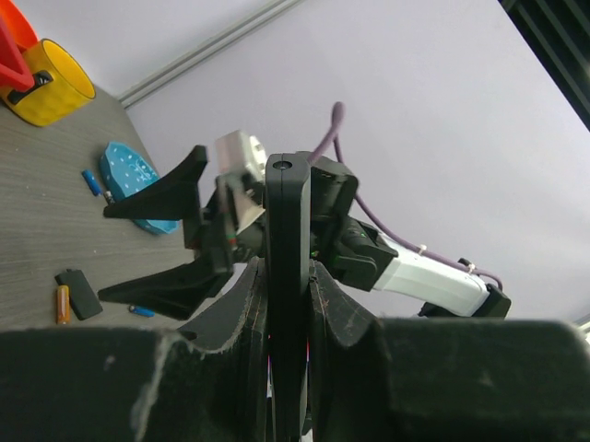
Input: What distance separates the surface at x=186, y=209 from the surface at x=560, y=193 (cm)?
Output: 84.3 centimeters
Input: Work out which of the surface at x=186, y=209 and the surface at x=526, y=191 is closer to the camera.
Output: the surface at x=186, y=209
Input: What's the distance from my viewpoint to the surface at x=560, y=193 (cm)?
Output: 81.7 centimeters
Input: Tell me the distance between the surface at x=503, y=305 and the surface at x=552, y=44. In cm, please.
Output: 329.2 centimeters
